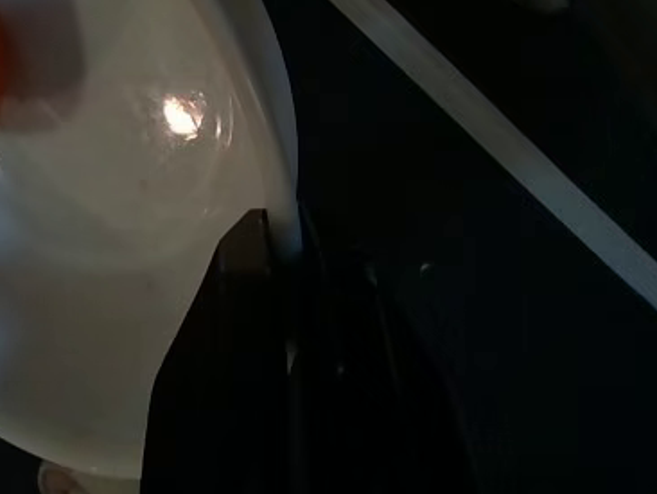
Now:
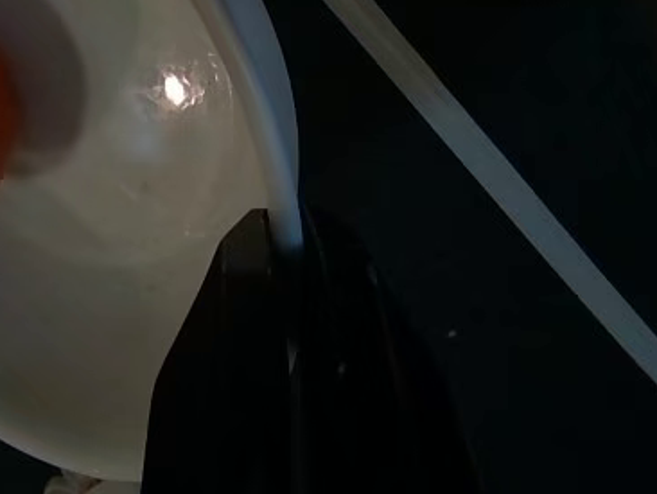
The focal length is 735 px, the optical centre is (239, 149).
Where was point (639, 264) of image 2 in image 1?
[605, 171]
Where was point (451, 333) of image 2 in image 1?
[420, 268]
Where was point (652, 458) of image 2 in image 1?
out of view
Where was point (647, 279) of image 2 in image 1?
[616, 187]
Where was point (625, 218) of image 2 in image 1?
[579, 120]
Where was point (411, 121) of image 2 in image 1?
[337, 41]
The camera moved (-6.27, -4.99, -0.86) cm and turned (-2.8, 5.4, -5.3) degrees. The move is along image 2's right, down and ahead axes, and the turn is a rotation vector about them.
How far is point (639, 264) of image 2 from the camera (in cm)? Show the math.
In image 1: (605, 171)
Lens distortion: small
With the camera's turn undone = (605, 171) rotated by (2.8, -5.4, 5.3) degrees = (520, 164)
Disparity in x = 520 - 639 = -119 px
Pixels from centre = 520 - 239 = 281 px
Depth = (focal length * move right - pixels from centre * move ahead) / disparity = (735 * (-6.27) - 281 * (-0.86)) / (-119) = (-4608.45 - (-241.66)) / (-119) = -4366.79 / (-119) = 36.7 cm
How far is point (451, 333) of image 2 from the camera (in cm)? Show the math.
In image 1: (420, 268)
Lens distortion: small
With the camera's turn undone = (420, 268) rotated by (2.8, -5.4, 5.3) degrees = (337, 242)
Disparity in x = 337 - 451 = -114 px
Pixels from centre = 337 - 239 = 98 px
Depth = (focal length * move right - pixels from centre * move ahead) / disparity = (735 * (-6.27) - 98 * (-0.86)) / (-114) = (-4608.45 - (-84.28)) / (-114) = -4524.17 / (-114) = 39.7 cm
